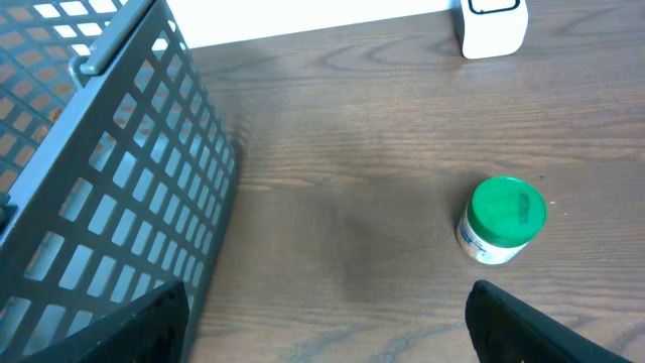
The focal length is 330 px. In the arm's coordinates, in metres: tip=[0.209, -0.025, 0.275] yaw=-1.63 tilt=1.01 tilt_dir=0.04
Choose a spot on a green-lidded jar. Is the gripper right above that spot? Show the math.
Green-lidded jar: pixel (502, 221)
Where the gripper would land: (363, 358)
Error right in the image ≈ 0.136 m
Error up in the image ≈ 0.105 m
Image right, in the arm's axes = (cos(yaw), sin(yaw)) = (cos(-1.63), sin(-1.63)) = (-0.059, -0.998)
Image up, in the arm's axes = (-sin(yaw), cos(yaw)) = (0.998, -0.059)
Move = error right × image right + error up × image up = 0.136 × (-0.059, -0.998) + 0.105 × (0.998, -0.059) = (0.097, -0.142) m
Target = tip + move = (0.209, -0.025) + (0.097, -0.142) = (0.306, -0.167) m
Length of the move = √(0.097² + (-0.142)²) = 0.172 m
Lined up (within 0.02 m)? 0.172 ≥ 0.02, so no
